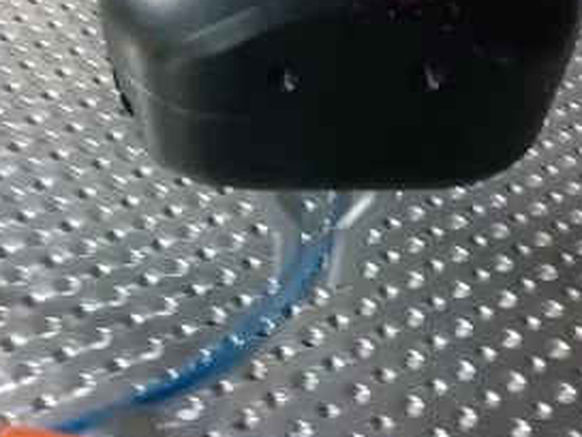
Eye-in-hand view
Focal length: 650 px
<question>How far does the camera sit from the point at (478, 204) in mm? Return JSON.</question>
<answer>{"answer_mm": 326}</answer>
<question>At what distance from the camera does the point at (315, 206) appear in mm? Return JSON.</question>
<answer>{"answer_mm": 310}</answer>
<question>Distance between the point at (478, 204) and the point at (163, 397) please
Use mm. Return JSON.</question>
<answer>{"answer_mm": 180}</answer>
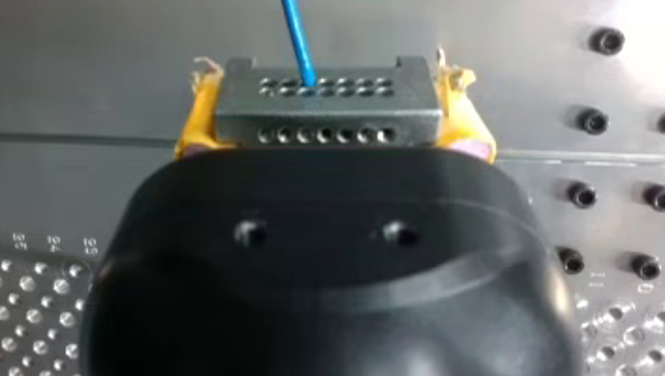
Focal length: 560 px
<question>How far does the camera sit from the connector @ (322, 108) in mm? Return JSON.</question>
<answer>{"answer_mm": 119}</answer>
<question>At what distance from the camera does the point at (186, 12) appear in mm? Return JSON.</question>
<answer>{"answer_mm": 243}</answer>
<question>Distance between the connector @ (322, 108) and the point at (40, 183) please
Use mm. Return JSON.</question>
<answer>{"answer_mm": 217}</answer>
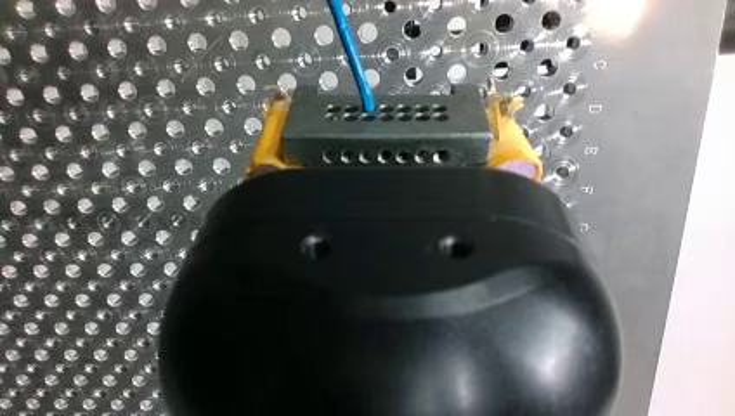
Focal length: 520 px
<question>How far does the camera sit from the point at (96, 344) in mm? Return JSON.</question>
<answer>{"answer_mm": 325}</answer>
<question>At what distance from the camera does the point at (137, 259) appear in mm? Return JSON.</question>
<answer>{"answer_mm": 300}</answer>
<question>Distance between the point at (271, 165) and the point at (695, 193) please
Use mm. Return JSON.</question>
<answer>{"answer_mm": 240}</answer>
